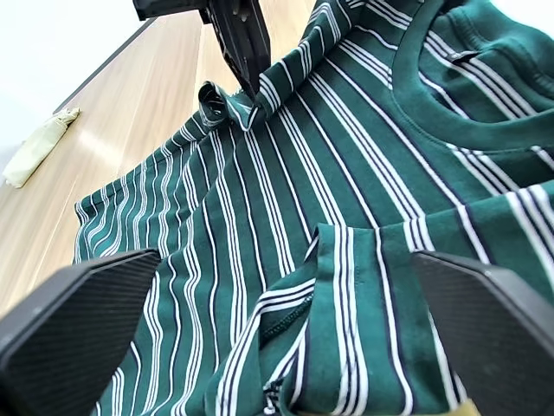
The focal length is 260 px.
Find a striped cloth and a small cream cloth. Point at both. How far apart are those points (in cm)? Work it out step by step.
Striped cloth: at (395, 139), depth ≈ 15.6 cm
Small cream cloth: at (41, 142), depth ≈ 57.1 cm
Offset across the image ≈ 60.8 cm
Depth offset = 57.1 - 15.6 = 41.5 cm
Total distance = sqrt(offset across the image^2 + depth offset^2) = sqrt(60.8^2 + 41.5^2) = 73.6 cm
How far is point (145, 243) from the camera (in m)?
0.242
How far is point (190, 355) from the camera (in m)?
0.163
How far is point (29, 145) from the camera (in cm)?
57.0
